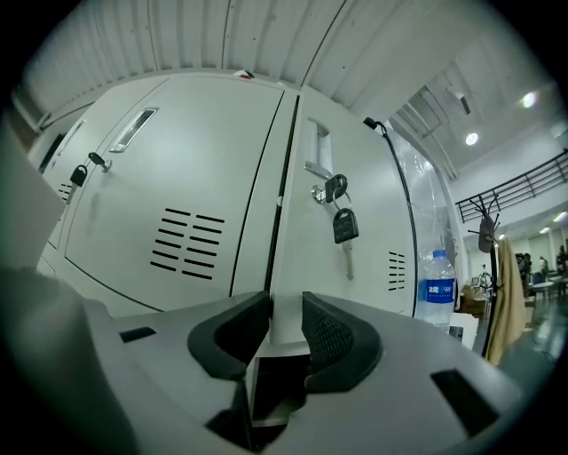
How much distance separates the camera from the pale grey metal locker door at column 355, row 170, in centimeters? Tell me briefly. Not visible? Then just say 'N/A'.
The pale grey metal locker door at column 355, row 170 sits 17.8 centimetres from the camera.
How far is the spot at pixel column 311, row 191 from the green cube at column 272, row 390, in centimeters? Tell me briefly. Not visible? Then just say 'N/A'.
N/A
